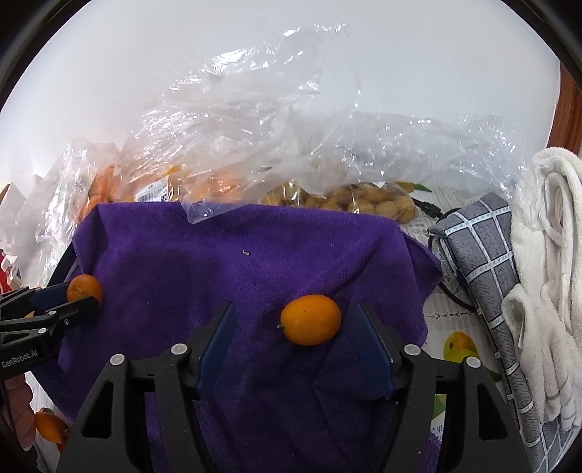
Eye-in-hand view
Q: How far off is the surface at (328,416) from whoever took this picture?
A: Approx. 0.102 metres.
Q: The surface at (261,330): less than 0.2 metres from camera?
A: Yes.
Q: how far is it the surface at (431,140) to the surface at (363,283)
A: Approx. 0.117 metres.
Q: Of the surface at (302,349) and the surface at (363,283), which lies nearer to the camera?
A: The surface at (302,349).
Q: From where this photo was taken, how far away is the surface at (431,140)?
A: Approx. 0.127 metres.
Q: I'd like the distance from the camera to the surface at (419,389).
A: Approx. 0.049 metres.
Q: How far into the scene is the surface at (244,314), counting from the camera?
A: Approx. 0.144 metres.
